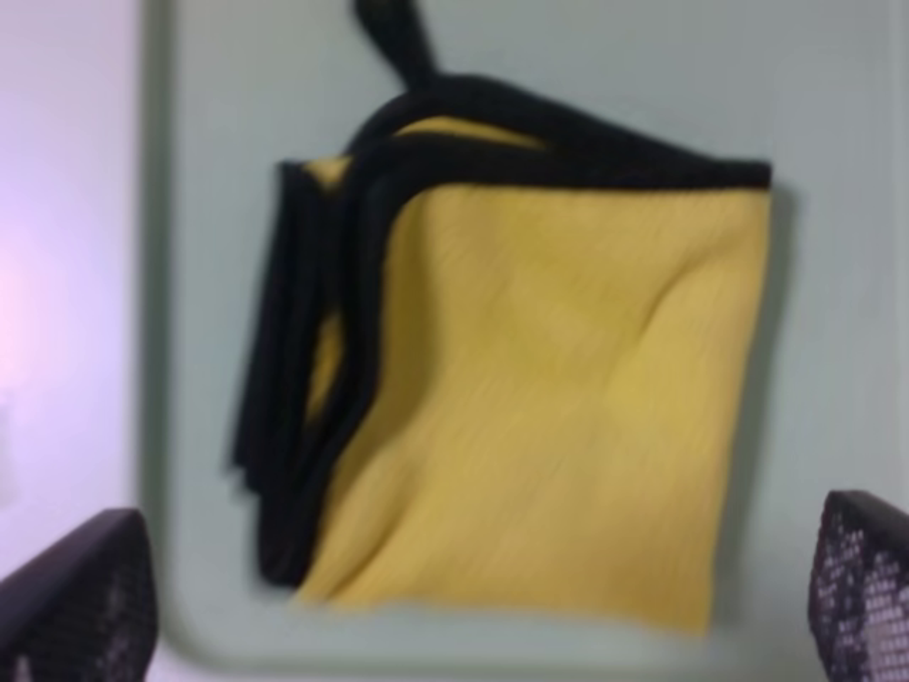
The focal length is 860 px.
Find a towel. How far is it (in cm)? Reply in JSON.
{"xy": [553, 411], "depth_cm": 26.8}
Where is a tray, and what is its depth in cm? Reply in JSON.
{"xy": [212, 286], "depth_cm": 27.8}
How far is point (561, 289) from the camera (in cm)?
26.9
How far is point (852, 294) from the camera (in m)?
0.29
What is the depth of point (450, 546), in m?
0.26
